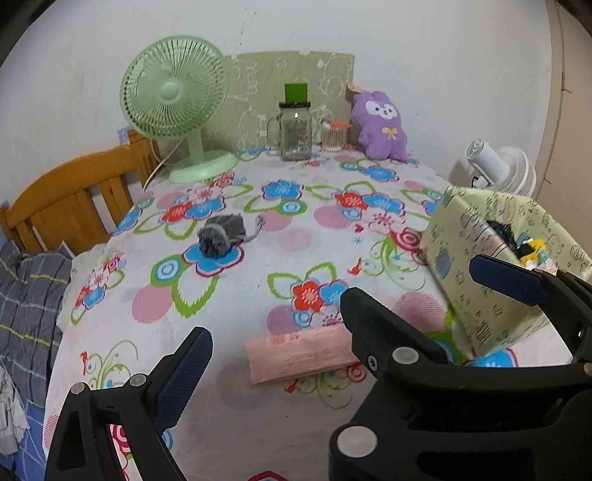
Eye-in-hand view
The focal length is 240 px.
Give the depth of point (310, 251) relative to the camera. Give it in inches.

11.5

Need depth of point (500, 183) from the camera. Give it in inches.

23.2

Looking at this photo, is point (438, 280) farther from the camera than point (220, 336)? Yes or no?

Yes

